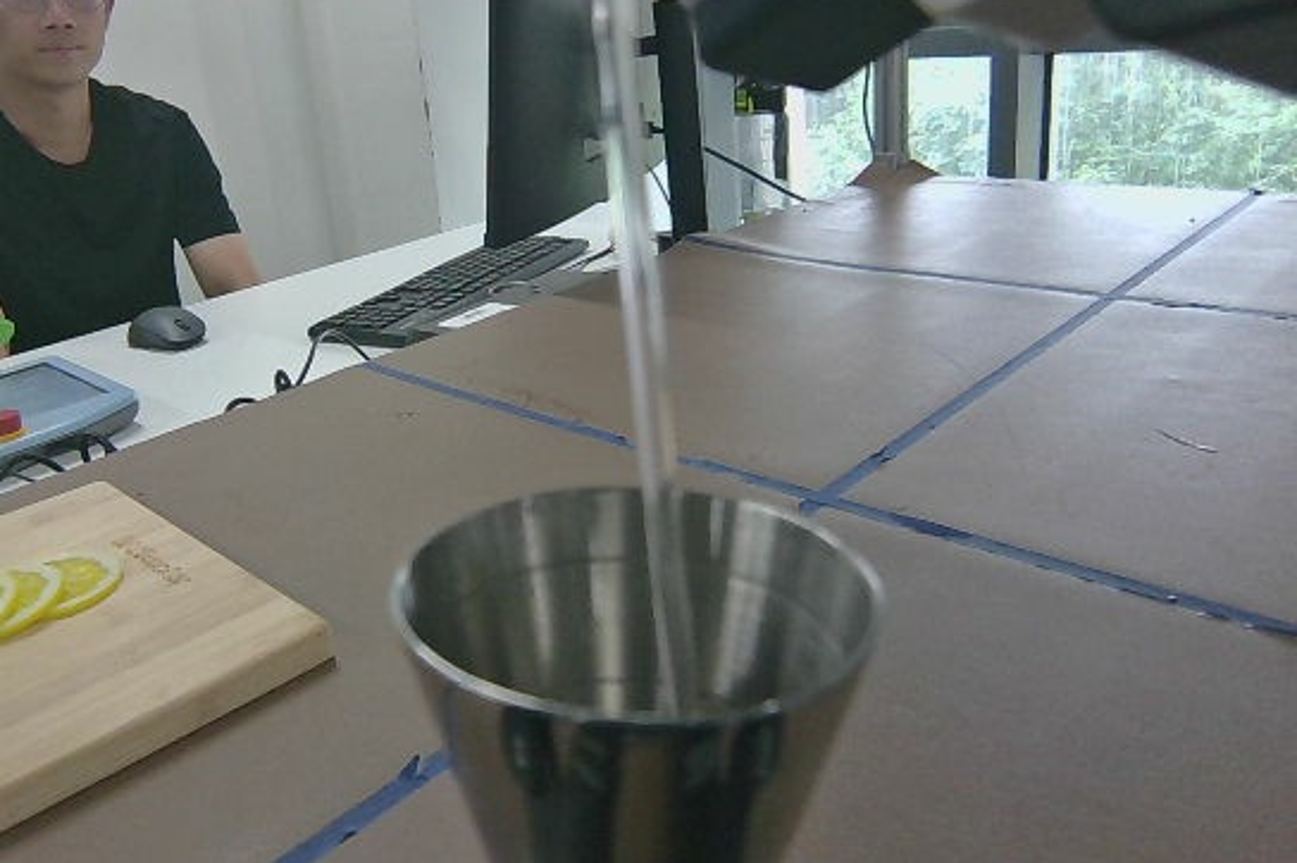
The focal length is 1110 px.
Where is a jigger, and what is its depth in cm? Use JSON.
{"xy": [625, 809], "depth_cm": 10.4}
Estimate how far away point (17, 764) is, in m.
0.390
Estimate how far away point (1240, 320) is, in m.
0.752
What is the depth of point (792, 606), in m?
0.128
